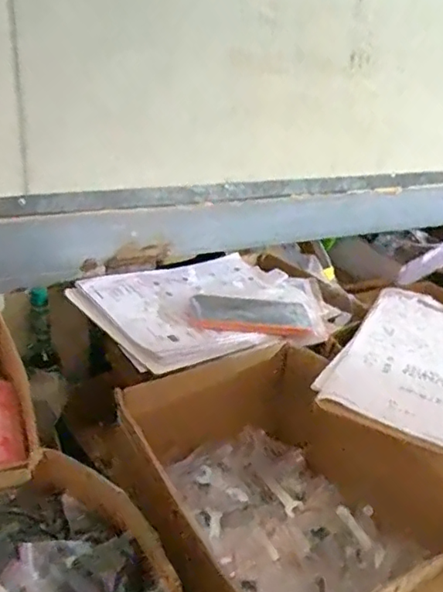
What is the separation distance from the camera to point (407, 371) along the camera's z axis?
65.4cm

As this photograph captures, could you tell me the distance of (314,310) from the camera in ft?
2.611

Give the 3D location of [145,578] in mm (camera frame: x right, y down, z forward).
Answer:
(-58, 216, 422)

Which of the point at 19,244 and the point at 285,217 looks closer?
the point at 19,244

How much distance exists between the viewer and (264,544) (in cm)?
62.2

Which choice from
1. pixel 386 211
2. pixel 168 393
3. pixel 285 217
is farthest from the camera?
pixel 386 211

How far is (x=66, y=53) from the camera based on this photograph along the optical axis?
69.4 centimetres

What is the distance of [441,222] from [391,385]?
672mm

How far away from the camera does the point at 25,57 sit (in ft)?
2.087

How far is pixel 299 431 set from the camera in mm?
746

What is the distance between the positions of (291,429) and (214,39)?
0.542 meters

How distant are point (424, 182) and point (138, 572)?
87.5 centimetres

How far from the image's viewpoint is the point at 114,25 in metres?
0.705

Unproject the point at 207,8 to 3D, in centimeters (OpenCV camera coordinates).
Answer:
(-1.9, -37.3, 77.2)

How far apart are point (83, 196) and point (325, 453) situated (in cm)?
47.0

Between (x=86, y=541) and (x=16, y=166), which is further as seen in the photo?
(x=16, y=166)

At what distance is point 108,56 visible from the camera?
735mm

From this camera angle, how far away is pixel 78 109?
774 millimetres

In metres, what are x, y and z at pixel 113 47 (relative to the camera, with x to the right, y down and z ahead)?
(-0.135, -0.308, 0.729)

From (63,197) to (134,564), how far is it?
0.495 metres

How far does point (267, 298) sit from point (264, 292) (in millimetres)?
14

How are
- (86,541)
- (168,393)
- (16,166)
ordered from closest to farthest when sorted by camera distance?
(86,541), (168,393), (16,166)

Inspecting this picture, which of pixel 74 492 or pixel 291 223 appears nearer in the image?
pixel 74 492
